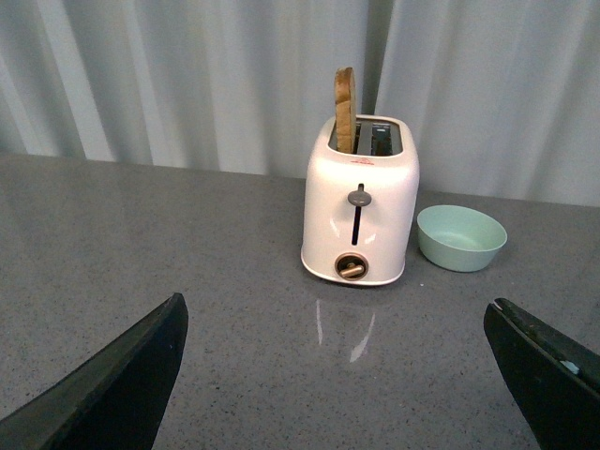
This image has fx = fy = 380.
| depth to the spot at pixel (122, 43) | 66.5cm. |
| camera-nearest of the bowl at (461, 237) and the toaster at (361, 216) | The toaster. |
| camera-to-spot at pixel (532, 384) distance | 8.3cm. |
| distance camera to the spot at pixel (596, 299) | 46.1cm. |
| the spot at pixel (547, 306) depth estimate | 44.9cm. |
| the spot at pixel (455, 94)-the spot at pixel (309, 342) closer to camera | The spot at pixel (309, 342). |
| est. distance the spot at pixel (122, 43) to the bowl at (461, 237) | 67.1cm. |
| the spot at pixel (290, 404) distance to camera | 33.2cm. |
